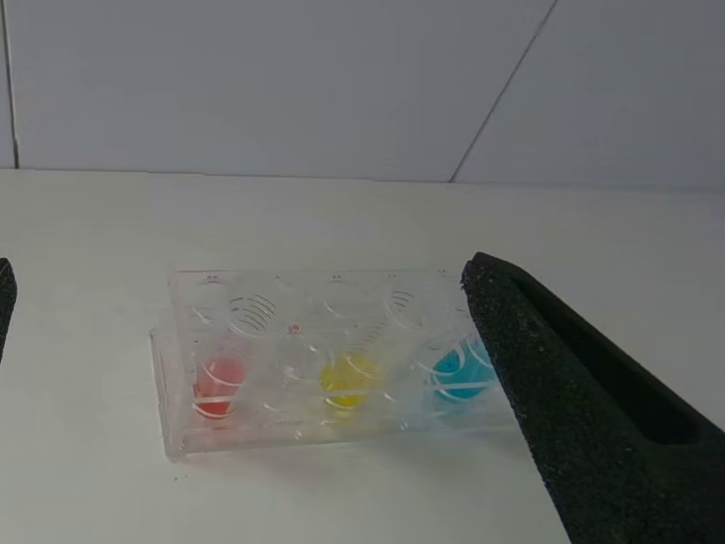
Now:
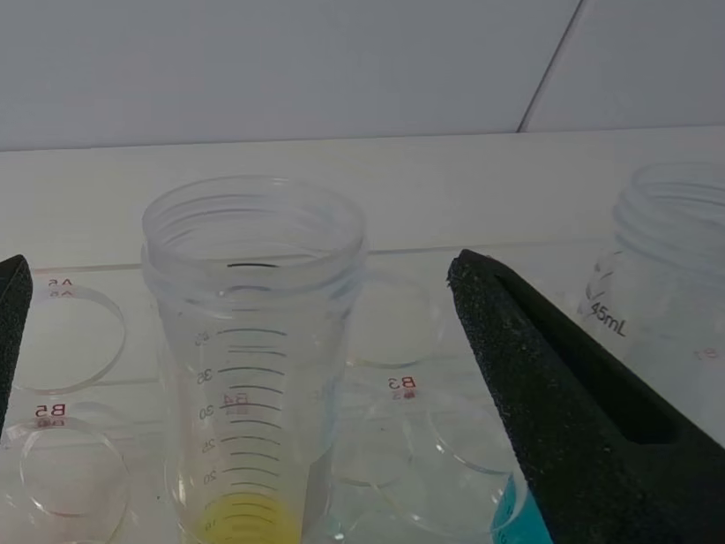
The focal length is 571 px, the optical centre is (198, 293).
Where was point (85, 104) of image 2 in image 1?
[150, 156]
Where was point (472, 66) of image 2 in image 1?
[366, 145]
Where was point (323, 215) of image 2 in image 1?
[288, 226]
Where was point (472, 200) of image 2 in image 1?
[365, 219]
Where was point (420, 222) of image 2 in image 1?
[339, 232]
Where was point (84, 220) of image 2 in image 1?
[160, 226]
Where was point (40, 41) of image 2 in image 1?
[132, 122]
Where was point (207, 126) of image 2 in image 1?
[219, 171]
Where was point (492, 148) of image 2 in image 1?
[376, 189]
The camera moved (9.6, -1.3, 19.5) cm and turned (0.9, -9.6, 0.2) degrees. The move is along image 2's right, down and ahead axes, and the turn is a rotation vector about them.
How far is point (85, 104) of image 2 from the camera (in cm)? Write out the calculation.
In image 1: (150, 156)
Lens distortion: small
Corrected for the turn = (150, 156) rotated by (-0.9, 9.6, -0.2) degrees = (245, 165)
Disparity in x = 245 - 85 = 160 px
Pixels from centre = 245 - 198 = 47 px
Depth = (focal length · move right - pixels from centre · move ahead) / disparity = (571 · 9.6 - 47 · 19.5) / 160 = (5481.6 - 916.5) / 160 = 4565.1 / 160 = 28.5 cm
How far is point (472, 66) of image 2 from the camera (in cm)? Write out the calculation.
In image 1: (366, 145)
Lens distortion: small
Corrected for the turn = (366, 145) rotated by (-0.9, 9.6, -0.2) degrees = (475, 144)
Disparity in y = 144 - 66 = 78 px
Pixels from centre = 144 - 293 = -149 px
Depth = (focal length · move down - pixels from centre · move ahead) / disparity = (571 · (-1.3) - (-149) · 19.5) / 78 = (-742.3 - (-2905.5)) / 78 = 2163.2 / 78 = 27.7 cm
